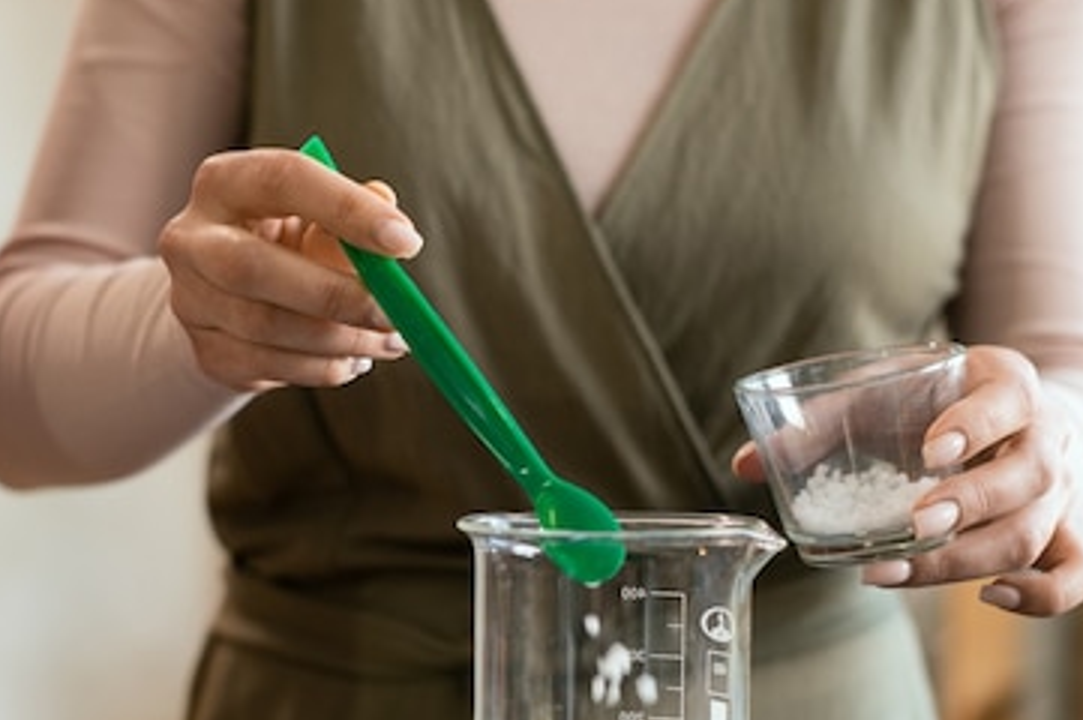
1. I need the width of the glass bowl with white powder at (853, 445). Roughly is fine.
72 mm
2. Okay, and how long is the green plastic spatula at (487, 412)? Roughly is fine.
163 mm
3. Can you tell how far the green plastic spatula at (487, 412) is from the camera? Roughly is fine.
1122 mm
